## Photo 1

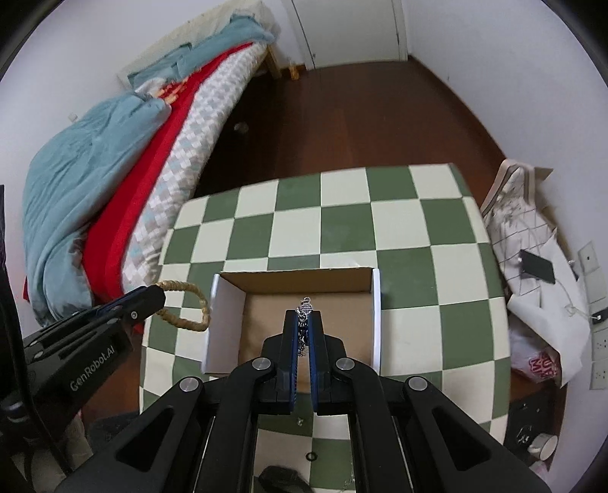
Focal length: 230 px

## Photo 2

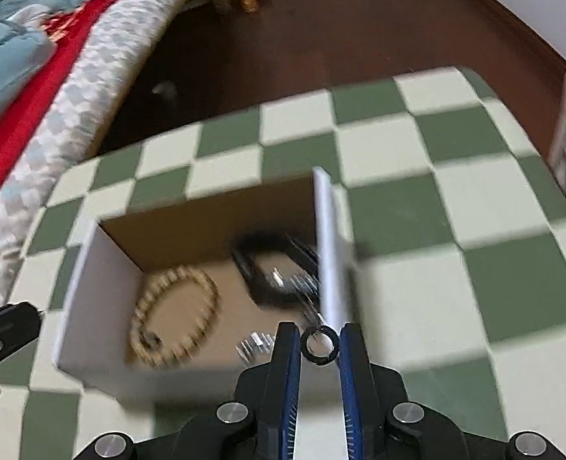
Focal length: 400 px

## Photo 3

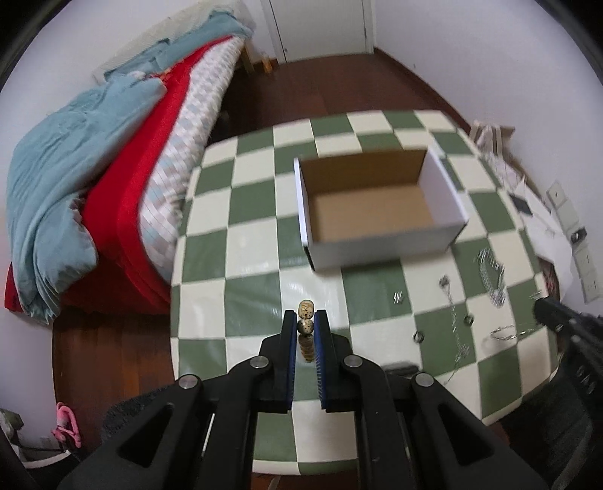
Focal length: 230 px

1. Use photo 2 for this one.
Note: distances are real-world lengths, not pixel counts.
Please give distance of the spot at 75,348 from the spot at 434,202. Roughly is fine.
11 inches
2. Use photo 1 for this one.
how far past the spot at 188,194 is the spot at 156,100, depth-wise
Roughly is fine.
4 inches
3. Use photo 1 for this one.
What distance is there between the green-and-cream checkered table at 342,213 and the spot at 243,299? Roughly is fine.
8 inches
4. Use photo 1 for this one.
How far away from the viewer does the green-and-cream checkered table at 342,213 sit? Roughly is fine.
13 inches
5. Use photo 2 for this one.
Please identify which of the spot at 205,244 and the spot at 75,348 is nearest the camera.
The spot at 75,348
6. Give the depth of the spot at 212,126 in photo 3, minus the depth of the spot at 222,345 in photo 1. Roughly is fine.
13 inches
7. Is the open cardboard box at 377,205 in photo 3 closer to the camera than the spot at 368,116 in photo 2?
Yes
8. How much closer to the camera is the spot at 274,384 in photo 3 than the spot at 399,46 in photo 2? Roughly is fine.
49 inches
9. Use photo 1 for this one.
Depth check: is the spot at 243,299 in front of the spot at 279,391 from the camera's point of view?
No
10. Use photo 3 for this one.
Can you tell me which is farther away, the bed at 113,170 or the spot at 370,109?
The spot at 370,109
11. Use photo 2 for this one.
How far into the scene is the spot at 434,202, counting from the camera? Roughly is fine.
12 inches
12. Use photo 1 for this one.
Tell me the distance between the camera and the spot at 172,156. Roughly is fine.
22 inches
